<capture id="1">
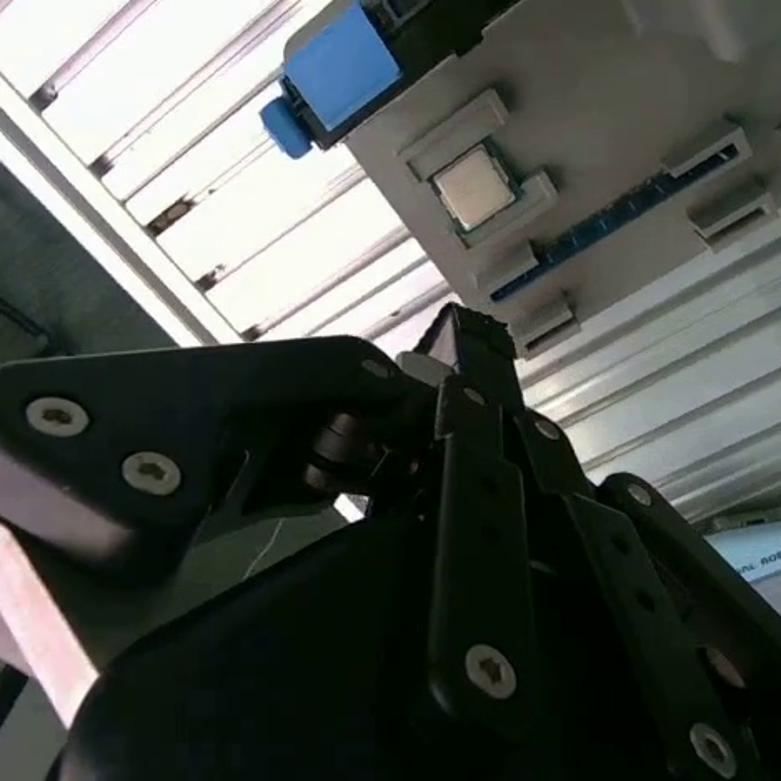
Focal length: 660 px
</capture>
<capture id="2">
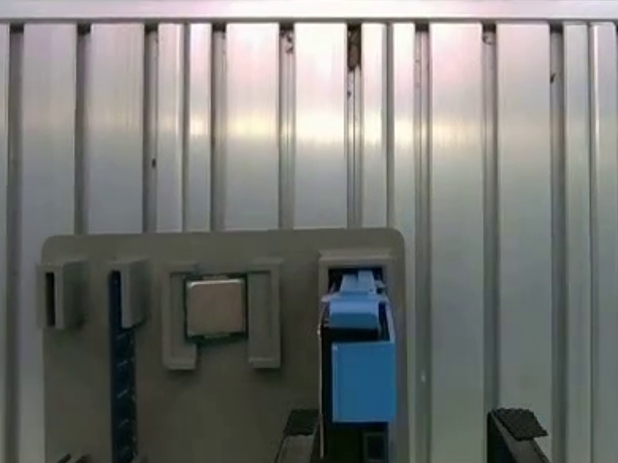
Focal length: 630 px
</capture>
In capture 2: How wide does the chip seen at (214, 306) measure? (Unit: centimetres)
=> 3.3cm
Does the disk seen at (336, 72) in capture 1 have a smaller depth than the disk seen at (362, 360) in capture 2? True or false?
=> True
